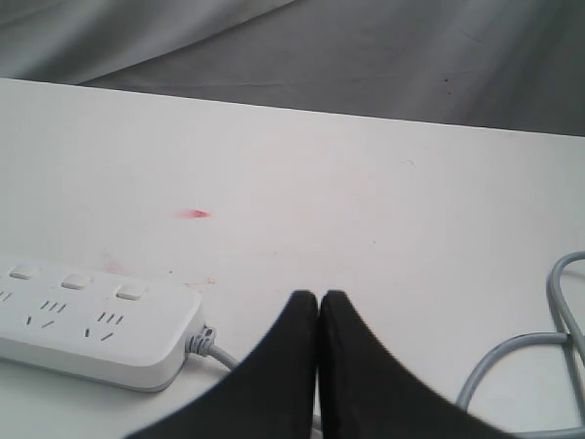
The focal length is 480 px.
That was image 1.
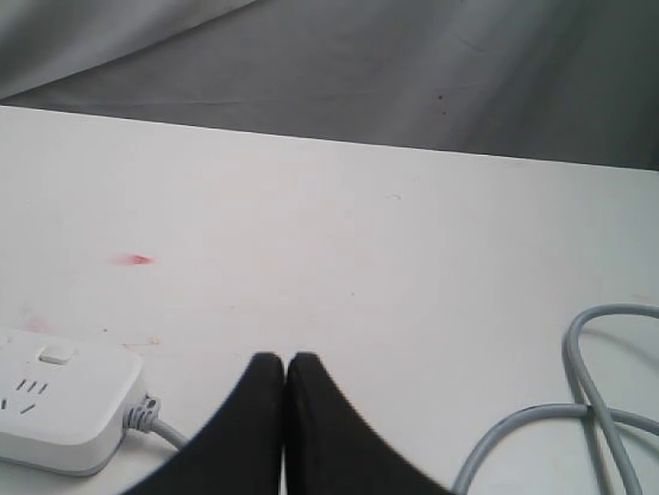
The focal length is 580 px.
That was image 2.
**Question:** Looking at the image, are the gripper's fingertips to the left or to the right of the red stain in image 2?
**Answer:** right

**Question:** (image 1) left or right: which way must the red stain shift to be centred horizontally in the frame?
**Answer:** right

